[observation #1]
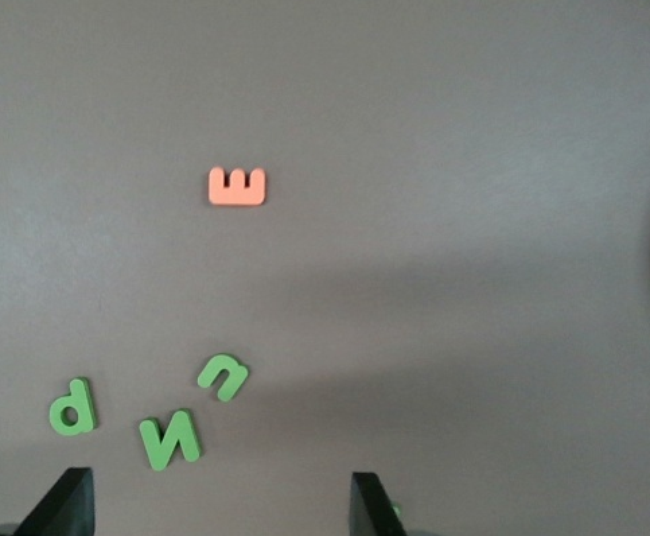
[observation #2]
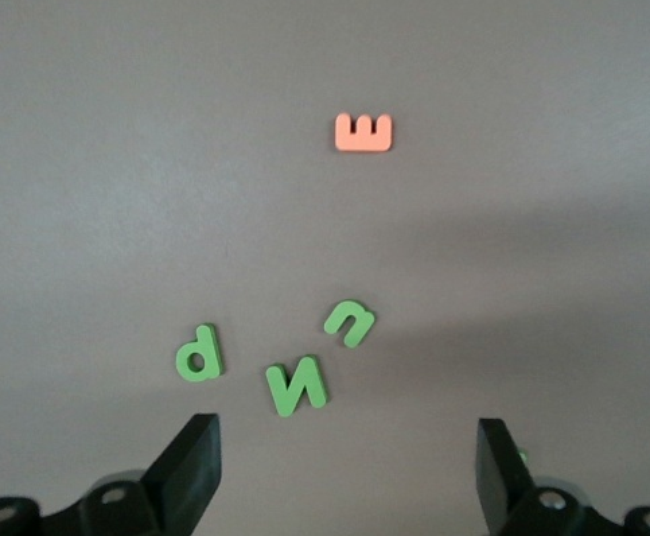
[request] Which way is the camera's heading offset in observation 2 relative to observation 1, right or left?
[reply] left
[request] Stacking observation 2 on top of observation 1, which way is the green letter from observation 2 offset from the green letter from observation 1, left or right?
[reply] right
